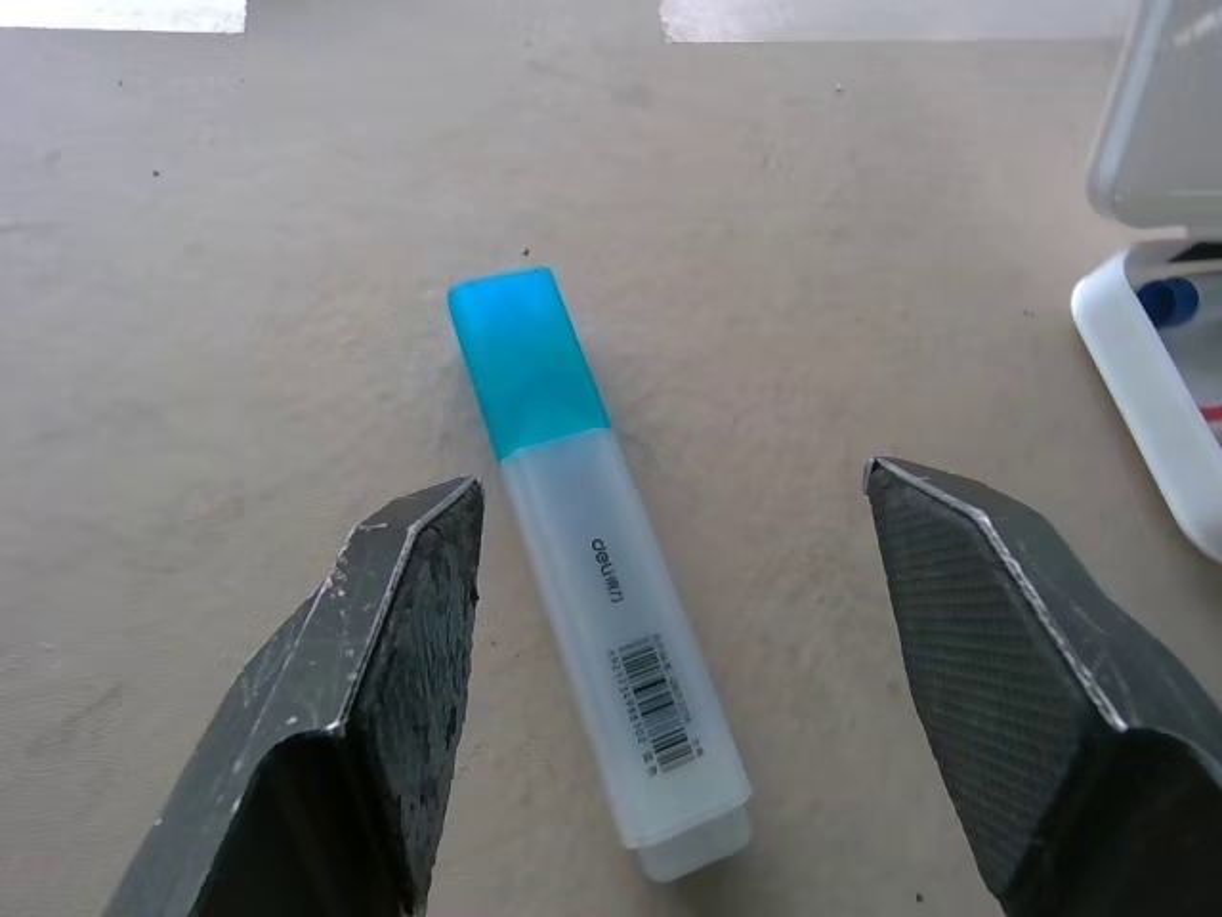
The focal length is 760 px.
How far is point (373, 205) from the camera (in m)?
0.165
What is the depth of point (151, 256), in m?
0.150
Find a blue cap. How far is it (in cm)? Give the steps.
Position in the image: (527, 367)
Edge pixels: (472, 376), (577, 341)
Size in the image = √((577 - 472)² + (376 - 341)²) = 111 px
Actual size ≈ 2.1 cm
Depth = focal length · actual size / size in the image = 760 · 2.1 / 111 = 14.4 cm
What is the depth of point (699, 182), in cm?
19.0
